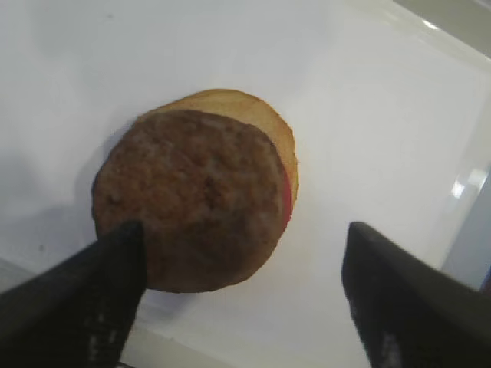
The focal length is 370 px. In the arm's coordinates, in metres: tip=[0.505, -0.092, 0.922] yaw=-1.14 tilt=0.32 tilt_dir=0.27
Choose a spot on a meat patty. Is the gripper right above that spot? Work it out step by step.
Meat patty: at (192, 199)
Spot straight below the gripper: (240, 219)
Offset right in the image ≈ -0.022 m
Offset up in the image ≈ 0.010 m
Image right, in the arm's axes = (cos(yaw), sin(yaw)) = (cos(-1.14), sin(-1.14)) = (0.418, -0.909)
Image up, in the arm's axes = (-sin(yaw), cos(yaw)) = (0.909, 0.418)
Move = offset right × image right + offset up × image up = -0.022 × (0.418, -0.909) + 0.010 × (0.909, 0.418) = (0.000, 0.024) m
New position = tip + move = (0.505, -0.092) + (0.000, 0.024) = (0.505, -0.068) m
Distance to move = √(0.000² + 0.024²) = 0.024 m
Lined up (within 0.02 m)? 0.024 ≥ 0.02, so no
